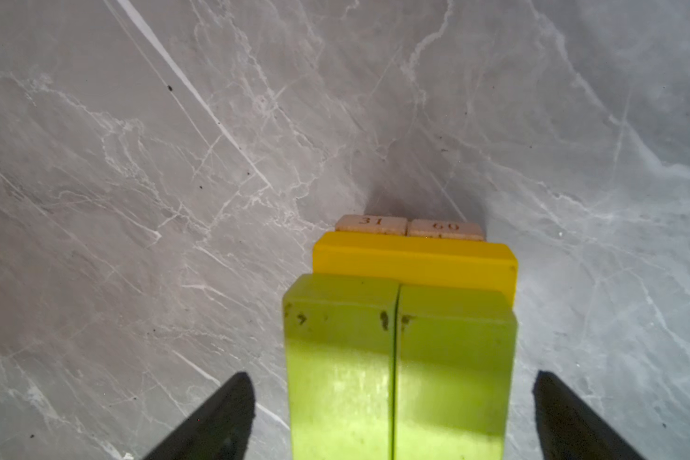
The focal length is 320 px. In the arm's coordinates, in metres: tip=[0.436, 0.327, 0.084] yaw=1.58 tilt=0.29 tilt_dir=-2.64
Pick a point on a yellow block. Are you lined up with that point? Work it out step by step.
Yellow block: at (445, 262)
Where the gripper would land: (389, 389)
Offset right in the image: about 0.015 m
Offset up in the image: about 0.035 m
Image right, in the arm's axes = (cos(yaw), sin(yaw)) = (cos(1.58), sin(1.58)) = (-0.009, 1.000)
Image up, in the arm's axes = (-sin(yaw), cos(yaw)) = (-1.000, -0.009)
Move = offset right * image right + offset up * image up = 0.015 * (-0.009, 1.000) + 0.035 * (-1.000, -0.009) = (-0.035, 0.015) m
Target = tip + move = (0.436, 0.327) + (-0.035, 0.015) = (0.401, 0.342) m
Distance to move = sqrt((-0.035)^2 + 0.015^2) = 0.038 m
Lined up (within 0.02 m)? 0.038 >= 0.02, so no
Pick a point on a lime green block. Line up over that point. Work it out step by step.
Lime green block: at (457, 327)
Where the gripper would land: (389, 389)
Offset right in the image: about 0.018 m
Offset up in the image: about 0.025 m
Image right, in the arm's axes = (cos(yaw), sin(yaw)) = (cos(1.58), sin(1.58)) = (-0.009, 1.000)
Image up, in the arm's axes = (-sin(yaw), cos(yaw)) = (-1.000, -0.009)
Move = offset right * image right + offset up * image up = 0.018 * (-0.009, 1.000) + 0.025 * (-1.000, -0.009) = (-0.025, 0.018) m
Target = tip + move = (0.436, 0.327) + (-0.025, 0.018) = (0.411, 0.345) m
Distance to move = sqrt((-0.025)^2 + 0.018^2) = 0.031 m
Lined up before the move (within 0.02 m)? 0.031 >= 0.02, so no
